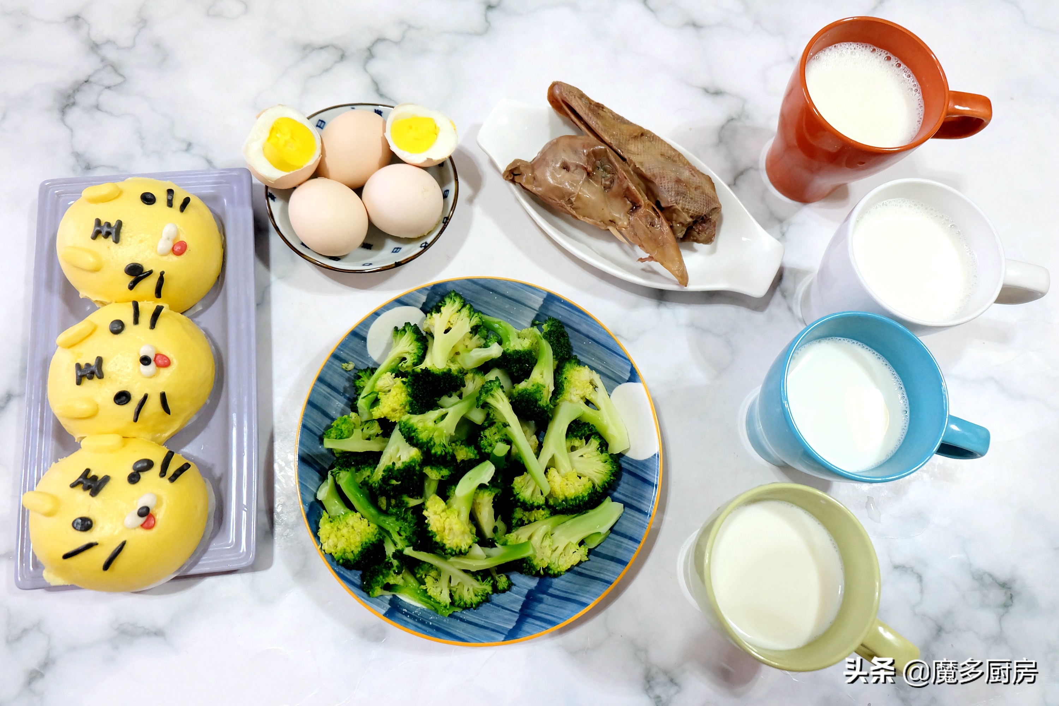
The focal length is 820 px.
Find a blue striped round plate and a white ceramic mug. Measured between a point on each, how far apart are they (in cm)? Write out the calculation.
Blue striped round plate: pixel (526, 592), depth ≈ 47.7 cm
White ceramic mug: pixel (977, 236), depth ≈ 49.4 cm
Gap across the image ≈ 34.1 cm
Depth gap = 49.4 - 47.7 = 1.7 cm
Total distance = √(gap across the image² + depth gap²) = √(34.1² + 1.7²) = 34.1 cm
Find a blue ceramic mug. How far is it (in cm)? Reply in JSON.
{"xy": [918, 392], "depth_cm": 47.2}
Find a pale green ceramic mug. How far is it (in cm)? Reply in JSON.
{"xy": [854, 597], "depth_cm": 45.9}
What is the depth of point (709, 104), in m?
0.591
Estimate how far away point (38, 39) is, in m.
0.582
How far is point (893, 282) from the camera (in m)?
0.495
